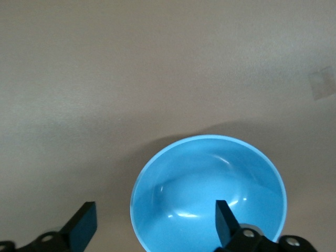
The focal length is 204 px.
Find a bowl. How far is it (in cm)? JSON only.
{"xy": [207, 191], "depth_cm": 22.0}
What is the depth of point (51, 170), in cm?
22.6
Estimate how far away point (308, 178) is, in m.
0.222
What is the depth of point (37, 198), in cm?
23.2
